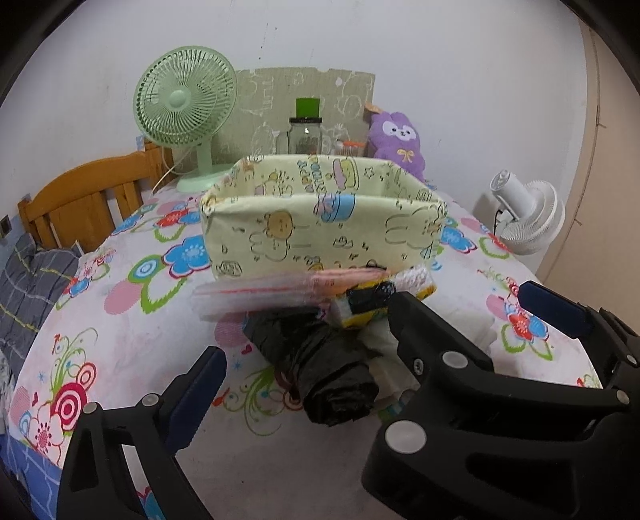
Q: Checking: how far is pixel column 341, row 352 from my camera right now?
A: Estimated at 13.3 centimeters.
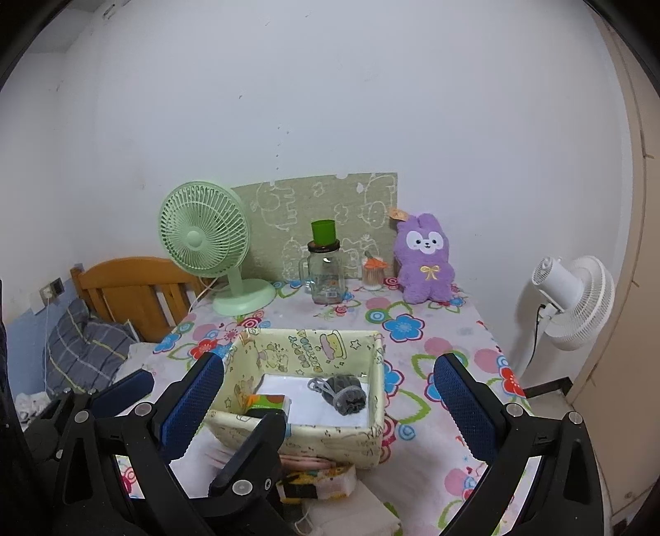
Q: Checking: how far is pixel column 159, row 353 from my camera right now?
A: Estimated at 45.0 centimeters.
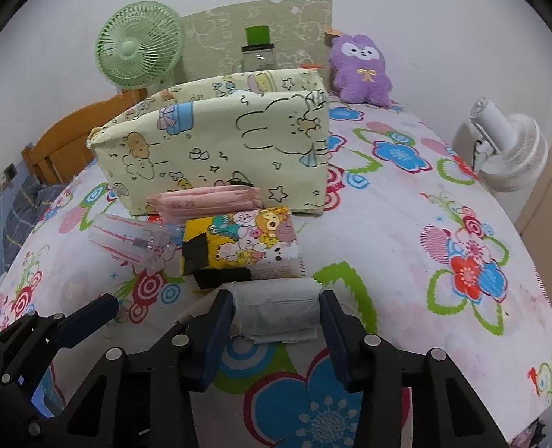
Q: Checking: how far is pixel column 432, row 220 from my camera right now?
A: Estimated at 17.0 centimeters.
